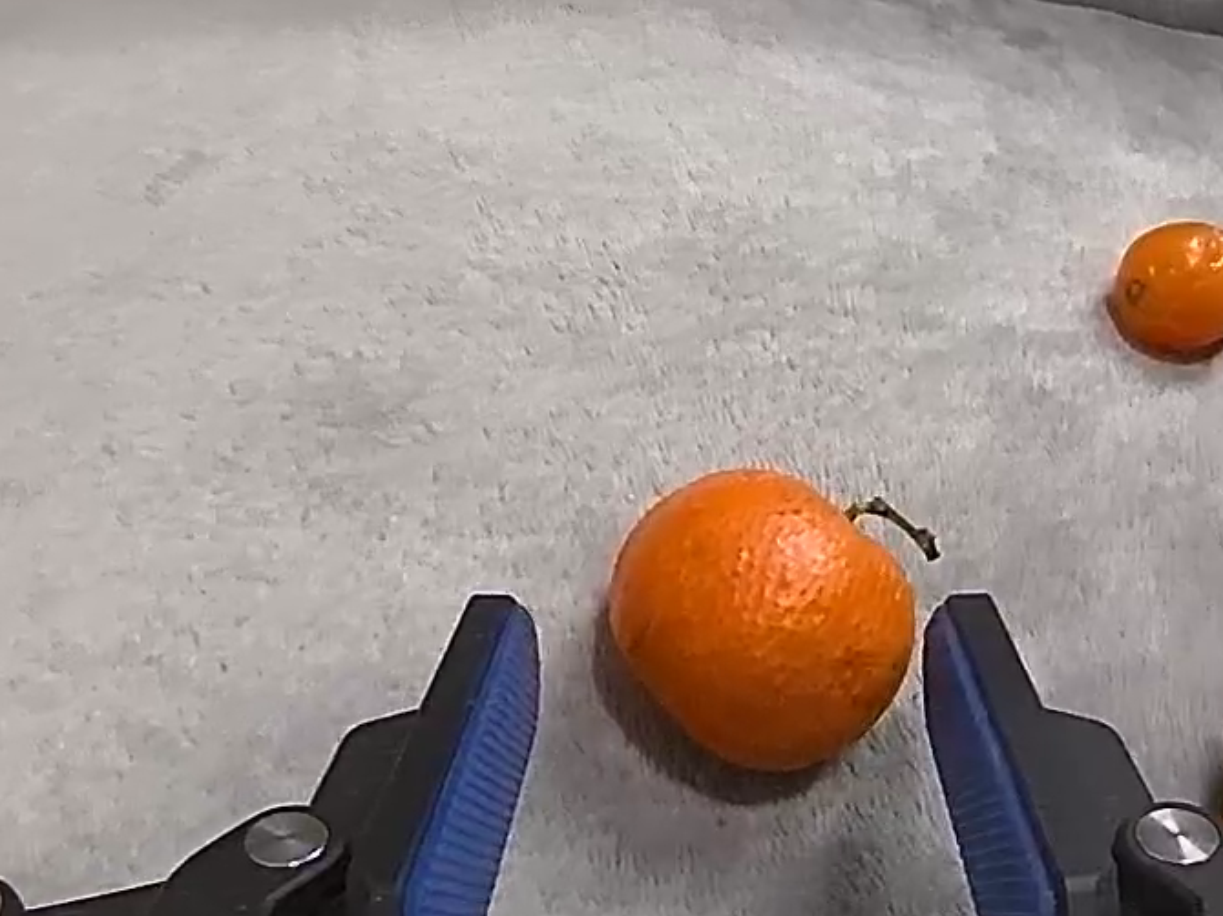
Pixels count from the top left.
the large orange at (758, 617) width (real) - 3.6 cm
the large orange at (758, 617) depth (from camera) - 11.7 cm
